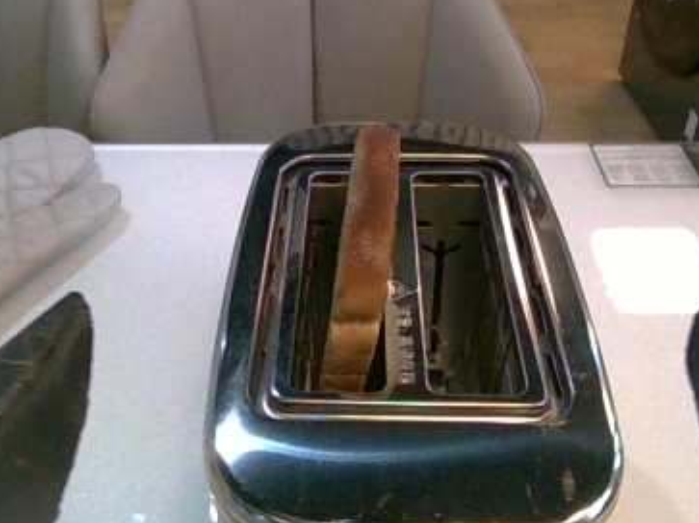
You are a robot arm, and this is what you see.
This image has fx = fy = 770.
Input: The toaster is the target. How far do I shift sideways and vertically to align, in millimeters? Use signs: + is right and up.
Output: [22, -153]
Input: From the tips of the fingers, how far forward along the approach axis is the bread, in millimeters?
Output: 160
Input: Report the depth value at the toaster. Report lengths in millimeters.
Output: 264
